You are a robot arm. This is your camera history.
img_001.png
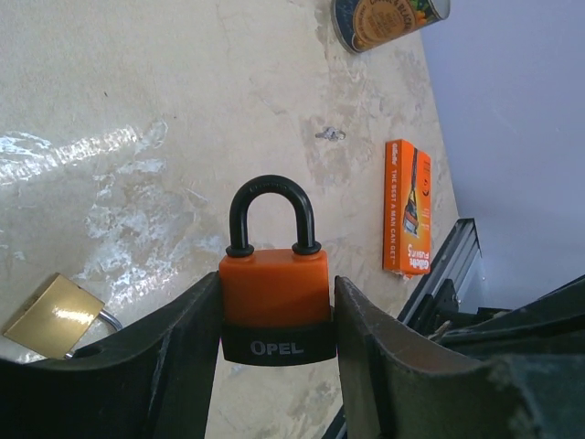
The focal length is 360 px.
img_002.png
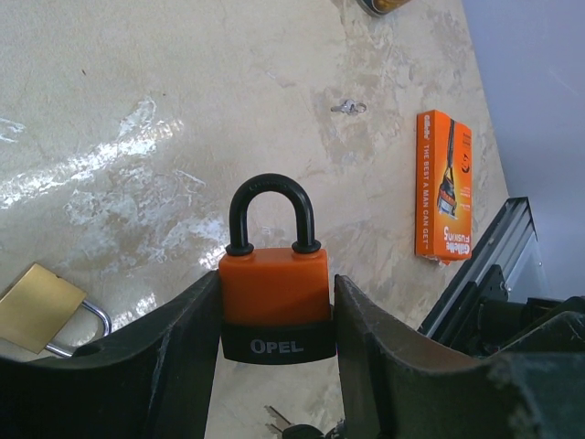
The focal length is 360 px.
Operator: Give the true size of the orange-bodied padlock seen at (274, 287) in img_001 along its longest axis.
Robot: 2.8 inches
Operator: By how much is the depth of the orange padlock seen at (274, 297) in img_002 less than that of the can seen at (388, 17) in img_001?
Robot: 9.5 inches
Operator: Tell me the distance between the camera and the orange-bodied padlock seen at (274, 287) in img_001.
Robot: 5.1 inches
